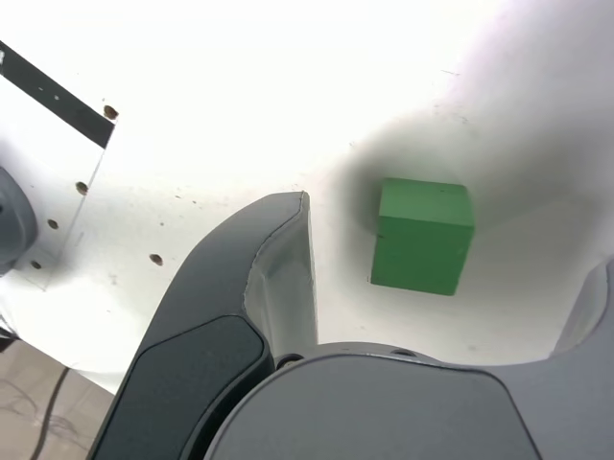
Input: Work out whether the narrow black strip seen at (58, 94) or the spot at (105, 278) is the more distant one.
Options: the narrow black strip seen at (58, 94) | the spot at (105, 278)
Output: the spot at (105, 278)
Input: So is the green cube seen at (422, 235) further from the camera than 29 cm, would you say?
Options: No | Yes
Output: No
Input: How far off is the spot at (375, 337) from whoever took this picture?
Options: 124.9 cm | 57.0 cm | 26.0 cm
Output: 26.0 cm
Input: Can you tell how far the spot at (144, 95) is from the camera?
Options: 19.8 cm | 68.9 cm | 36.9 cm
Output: 19.8 cm
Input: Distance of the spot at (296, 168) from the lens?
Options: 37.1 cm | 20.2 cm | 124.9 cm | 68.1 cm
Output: 20.2 cm
